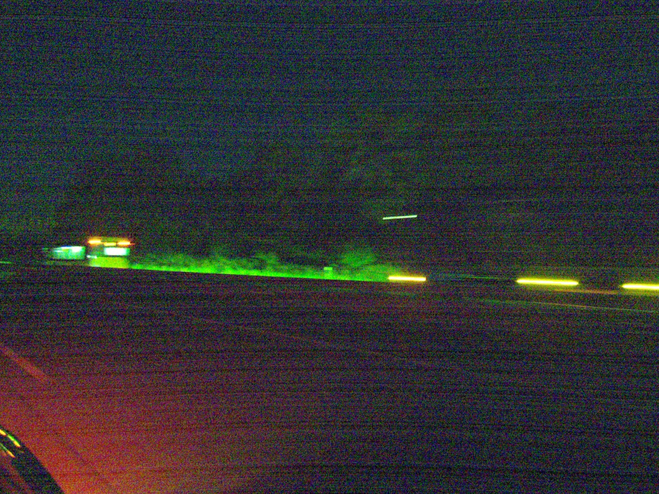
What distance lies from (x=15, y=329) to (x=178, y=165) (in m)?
66.9

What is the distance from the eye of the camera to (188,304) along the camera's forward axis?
1134cm

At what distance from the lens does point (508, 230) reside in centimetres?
1339

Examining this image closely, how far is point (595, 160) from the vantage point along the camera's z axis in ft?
89.8

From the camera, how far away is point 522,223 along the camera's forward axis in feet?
43.0

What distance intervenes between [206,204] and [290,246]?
33.0m

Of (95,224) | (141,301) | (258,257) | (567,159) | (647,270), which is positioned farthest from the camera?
(95,224)

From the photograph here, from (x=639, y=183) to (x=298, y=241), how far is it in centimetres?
4276

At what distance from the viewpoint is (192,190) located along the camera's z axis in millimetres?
67769

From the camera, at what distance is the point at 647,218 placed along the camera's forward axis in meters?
10.8

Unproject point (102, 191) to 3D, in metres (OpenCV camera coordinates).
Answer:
(-35.13, -8.37, 64.84)

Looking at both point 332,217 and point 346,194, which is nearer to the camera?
point 346,194

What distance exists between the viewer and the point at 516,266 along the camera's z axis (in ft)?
43.4

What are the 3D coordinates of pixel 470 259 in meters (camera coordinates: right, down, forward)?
(4.97, 0.44, 14.29)

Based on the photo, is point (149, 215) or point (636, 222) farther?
point (149, 215)

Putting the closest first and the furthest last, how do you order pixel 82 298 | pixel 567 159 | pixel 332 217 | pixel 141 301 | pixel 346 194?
pixel 141 301 → pixel 82 298 → pixel 567 159 → pixel 346 194 → pixel 332 217

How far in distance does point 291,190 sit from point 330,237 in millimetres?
9180

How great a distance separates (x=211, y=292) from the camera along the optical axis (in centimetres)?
1075

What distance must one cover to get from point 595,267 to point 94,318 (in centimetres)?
1330

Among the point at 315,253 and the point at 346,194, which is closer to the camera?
the point at 346,194

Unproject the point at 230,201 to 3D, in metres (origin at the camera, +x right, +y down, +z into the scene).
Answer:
(-15.44, -6.80, 64.41)

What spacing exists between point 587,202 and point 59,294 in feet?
61.2

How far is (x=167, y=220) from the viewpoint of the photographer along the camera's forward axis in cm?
7240
